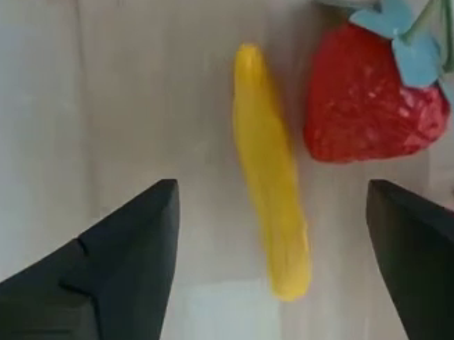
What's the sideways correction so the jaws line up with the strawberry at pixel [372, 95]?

For the strawberry at pixel [372, 95]: 0.6 inches to the right.

